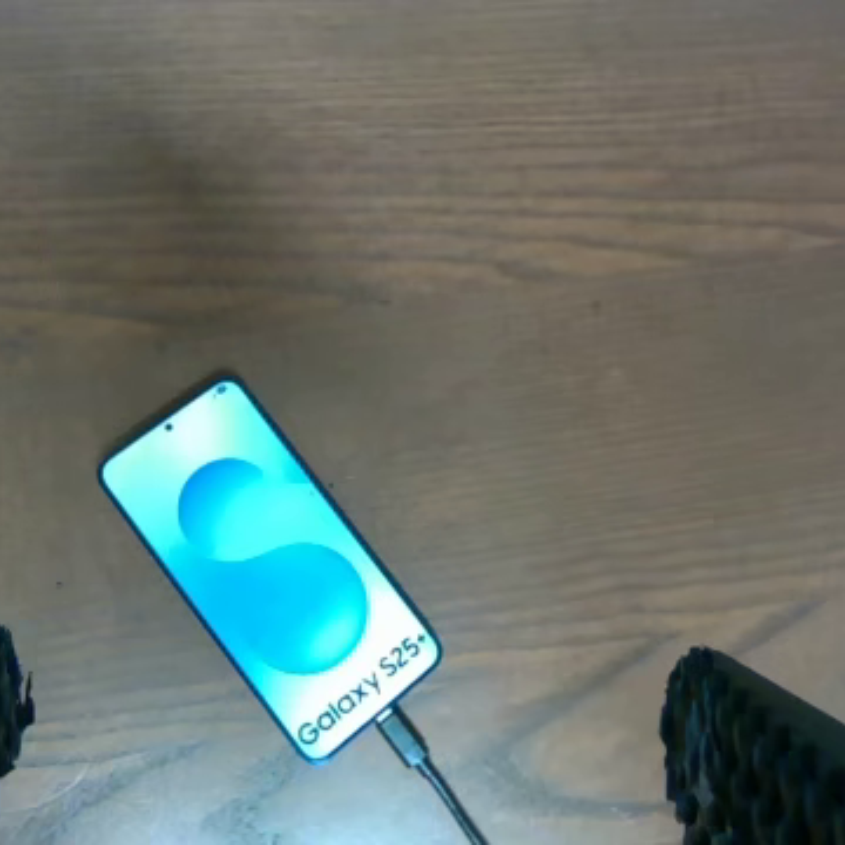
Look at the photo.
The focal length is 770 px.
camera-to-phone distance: 13 inches.
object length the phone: 6 inches.
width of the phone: 3 inches.
